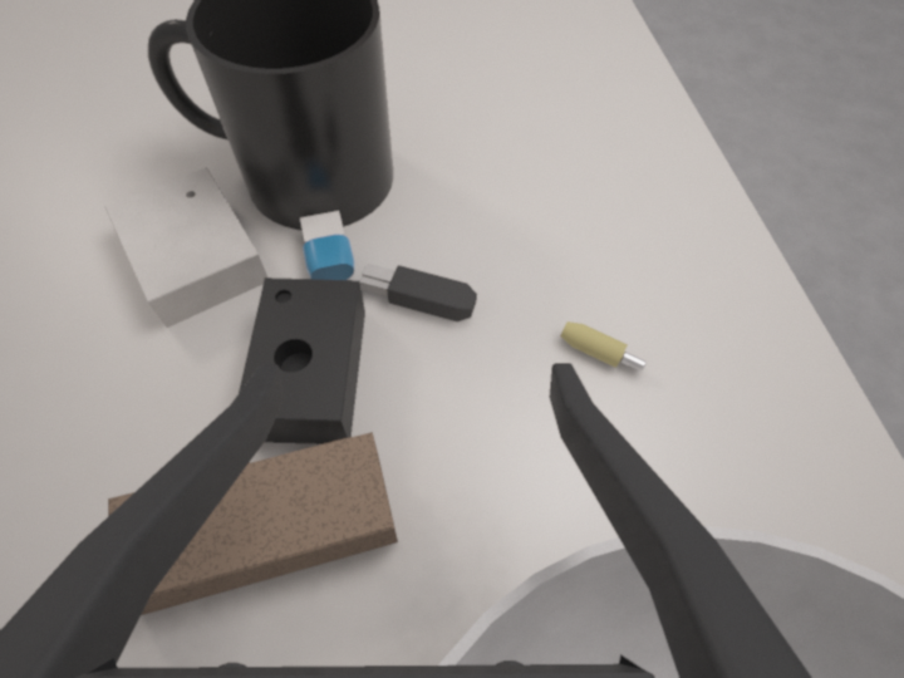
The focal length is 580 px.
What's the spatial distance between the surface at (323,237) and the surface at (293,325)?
2.3 in
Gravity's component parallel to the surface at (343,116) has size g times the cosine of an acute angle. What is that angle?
0 deg
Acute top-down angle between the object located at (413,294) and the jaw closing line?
18 deg
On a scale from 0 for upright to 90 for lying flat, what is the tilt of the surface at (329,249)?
90 deg
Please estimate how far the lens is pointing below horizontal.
60 deg
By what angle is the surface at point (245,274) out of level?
90 deg
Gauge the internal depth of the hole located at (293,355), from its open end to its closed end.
0.5 in
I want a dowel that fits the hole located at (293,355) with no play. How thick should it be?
0.6 in
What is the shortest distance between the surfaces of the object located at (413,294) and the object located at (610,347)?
1.7 in
